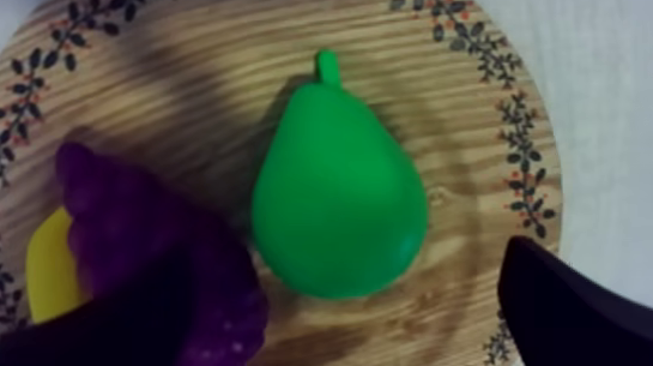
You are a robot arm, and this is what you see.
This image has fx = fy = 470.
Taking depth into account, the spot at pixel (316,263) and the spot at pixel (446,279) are 102 mm apart.
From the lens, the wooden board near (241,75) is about 199 mm away.
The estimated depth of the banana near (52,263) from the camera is 179 mm.
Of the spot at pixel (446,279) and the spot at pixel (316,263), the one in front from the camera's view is the spot at pixel (316,263).
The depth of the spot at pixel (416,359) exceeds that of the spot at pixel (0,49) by 73 mm.
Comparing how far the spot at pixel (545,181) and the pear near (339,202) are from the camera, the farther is the spot at pixel (545,181).
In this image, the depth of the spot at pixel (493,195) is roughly 234 mm.
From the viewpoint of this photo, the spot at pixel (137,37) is 184 mm away.
